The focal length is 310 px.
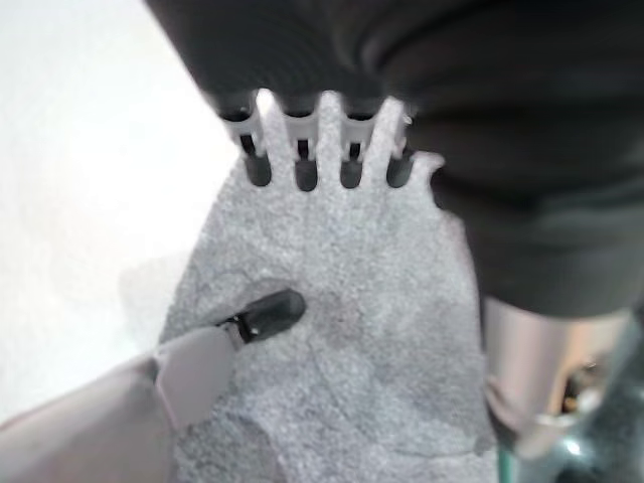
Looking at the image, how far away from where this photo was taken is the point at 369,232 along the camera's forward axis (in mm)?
627

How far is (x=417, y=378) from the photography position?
58.5 centimetres

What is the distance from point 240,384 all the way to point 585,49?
2.022 ft

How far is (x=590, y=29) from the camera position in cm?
3.5

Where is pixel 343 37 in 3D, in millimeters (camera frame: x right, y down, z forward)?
(2, -39, 55)

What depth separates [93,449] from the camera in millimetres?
132

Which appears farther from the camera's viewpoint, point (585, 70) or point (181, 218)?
point (181, 218)

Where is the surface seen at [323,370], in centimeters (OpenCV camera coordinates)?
(-1.2, 21.2, 57.3)

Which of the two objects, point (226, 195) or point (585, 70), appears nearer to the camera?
point (585, 70)

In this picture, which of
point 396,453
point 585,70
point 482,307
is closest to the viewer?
point 585,70

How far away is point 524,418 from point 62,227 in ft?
2.57

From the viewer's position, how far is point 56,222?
1.985ft

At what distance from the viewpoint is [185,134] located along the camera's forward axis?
64.1cm

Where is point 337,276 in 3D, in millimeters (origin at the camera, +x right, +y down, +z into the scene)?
(15, 38, 605)

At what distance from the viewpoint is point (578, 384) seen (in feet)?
0.25

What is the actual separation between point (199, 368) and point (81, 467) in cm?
16.2

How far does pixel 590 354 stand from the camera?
0.07 m

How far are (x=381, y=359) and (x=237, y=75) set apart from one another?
0.57m

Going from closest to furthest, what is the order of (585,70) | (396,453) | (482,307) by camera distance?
(585,70), (482,307), (396,453)

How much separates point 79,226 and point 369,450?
69.7 cm

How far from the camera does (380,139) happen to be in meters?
0.66

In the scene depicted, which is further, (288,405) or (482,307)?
(288,405)

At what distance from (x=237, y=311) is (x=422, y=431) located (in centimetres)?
40.7
